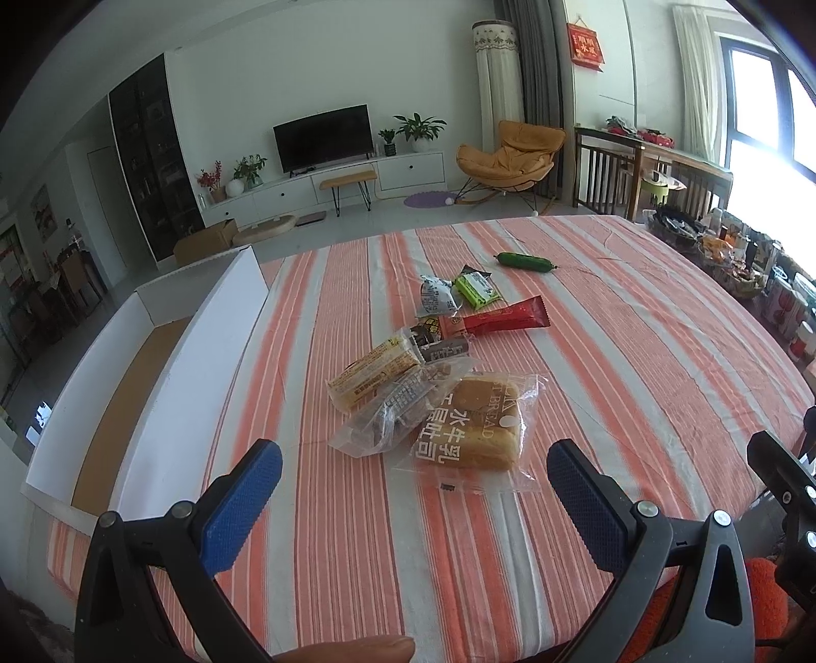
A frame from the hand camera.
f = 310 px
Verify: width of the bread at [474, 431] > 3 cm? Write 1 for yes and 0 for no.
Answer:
1
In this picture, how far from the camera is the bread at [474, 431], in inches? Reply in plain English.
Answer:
Along the camera's viewing axis, the bread at [474, 431] is 8.9 in out.
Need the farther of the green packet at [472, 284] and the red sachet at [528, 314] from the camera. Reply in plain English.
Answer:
Comparing the green packet at [472, 284] with the red sachet at [528, 314], the object at greater depth is the green packet.
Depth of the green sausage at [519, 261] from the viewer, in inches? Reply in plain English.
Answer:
The green sausage at [519, 261] appears at a camera distance of 18.8 in.
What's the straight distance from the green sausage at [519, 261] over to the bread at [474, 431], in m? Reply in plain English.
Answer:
The distance of the green sausage at [519, 261] from the bread at [474, 431] is about 0.348 m.
